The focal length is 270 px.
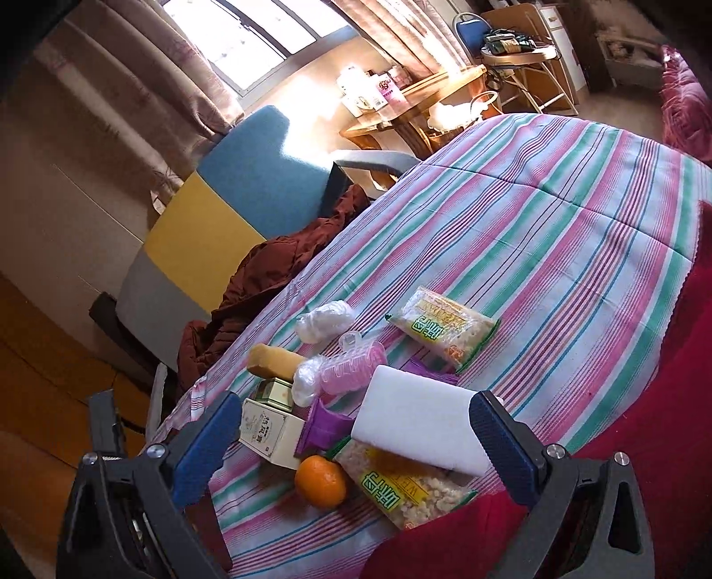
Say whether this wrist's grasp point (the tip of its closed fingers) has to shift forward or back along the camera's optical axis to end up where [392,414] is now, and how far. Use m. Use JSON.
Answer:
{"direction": "forward", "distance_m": 0.043}

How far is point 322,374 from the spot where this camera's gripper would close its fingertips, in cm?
14.4

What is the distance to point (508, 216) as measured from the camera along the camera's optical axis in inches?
10.50

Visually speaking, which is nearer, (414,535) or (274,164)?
(414,535)

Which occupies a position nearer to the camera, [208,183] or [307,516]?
[307,516]

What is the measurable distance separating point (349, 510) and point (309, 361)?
0.531 ft

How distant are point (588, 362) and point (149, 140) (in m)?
1.399

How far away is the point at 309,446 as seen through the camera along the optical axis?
0.225 m

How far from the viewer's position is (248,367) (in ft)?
1.023

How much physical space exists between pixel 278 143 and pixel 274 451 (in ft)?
3.194

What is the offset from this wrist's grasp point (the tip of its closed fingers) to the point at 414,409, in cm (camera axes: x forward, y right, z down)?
(4.2, 3.9, 2.8)

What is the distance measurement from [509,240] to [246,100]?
1233mm

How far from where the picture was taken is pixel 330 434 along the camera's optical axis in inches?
8.67

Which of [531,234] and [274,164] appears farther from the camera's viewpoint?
[274,164]

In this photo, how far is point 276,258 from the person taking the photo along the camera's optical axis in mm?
594

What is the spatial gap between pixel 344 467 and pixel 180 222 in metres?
1.020

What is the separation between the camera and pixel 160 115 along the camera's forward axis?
67.0 centimetres

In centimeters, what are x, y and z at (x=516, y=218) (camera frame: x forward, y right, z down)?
(25.7, 18.3, -10.6)

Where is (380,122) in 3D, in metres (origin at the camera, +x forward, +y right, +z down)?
(0.747, 0.086, -0.627)

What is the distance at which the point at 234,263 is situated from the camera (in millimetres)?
939

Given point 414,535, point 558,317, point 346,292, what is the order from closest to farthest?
point 414,535
point 558,317
point 346,292

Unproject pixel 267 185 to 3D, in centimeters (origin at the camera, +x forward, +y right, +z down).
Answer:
(86.5, -30.9, -44.6)

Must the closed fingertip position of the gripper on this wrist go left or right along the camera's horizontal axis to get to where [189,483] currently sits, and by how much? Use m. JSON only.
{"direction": "left", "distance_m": 0.051}

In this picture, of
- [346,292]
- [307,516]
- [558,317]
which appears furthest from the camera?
[346,292]

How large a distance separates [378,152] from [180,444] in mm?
768

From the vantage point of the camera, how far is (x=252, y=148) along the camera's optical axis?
81.0cm

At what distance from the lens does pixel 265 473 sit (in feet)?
0.904
